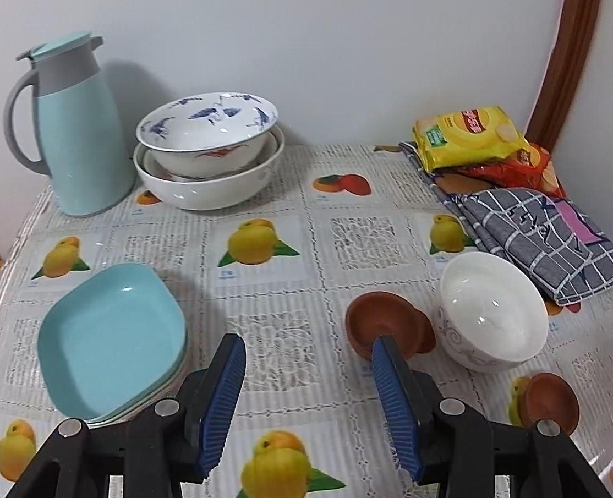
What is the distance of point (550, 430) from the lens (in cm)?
6.0

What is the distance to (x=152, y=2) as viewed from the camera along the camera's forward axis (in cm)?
34.2

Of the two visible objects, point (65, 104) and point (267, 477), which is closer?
point (267, 477)

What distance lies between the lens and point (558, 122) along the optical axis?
1.810ft

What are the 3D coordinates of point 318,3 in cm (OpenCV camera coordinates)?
(1.7, -35.8, 40.0)

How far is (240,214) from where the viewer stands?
1.351 feet

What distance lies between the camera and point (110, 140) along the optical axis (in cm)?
37.2

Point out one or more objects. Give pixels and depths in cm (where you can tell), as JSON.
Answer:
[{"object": "plain white bowl", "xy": [493, 317], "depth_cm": 31.5}, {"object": "small brown bowl", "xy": [383, 321], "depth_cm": 30.7}, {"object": "light blue thermos jug", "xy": [75, 128], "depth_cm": 31.9}, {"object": "folded checked cloth", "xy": [542, 240]}]

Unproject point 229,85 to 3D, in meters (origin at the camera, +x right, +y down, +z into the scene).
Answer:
(-0.117, -0.249, 0.464)

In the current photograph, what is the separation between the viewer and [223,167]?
37.0 cm

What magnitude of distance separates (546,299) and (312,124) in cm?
44.2

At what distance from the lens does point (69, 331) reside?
0.865ft

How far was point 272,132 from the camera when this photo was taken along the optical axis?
1.466 ft

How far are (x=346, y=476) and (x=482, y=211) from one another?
0.34 m

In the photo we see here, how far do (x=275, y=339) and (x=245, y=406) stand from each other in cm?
6.9

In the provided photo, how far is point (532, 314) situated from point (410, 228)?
0.19 meters

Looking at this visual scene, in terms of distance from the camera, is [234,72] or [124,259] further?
[234,72]

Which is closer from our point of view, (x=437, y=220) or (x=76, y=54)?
(x=76, y=54)
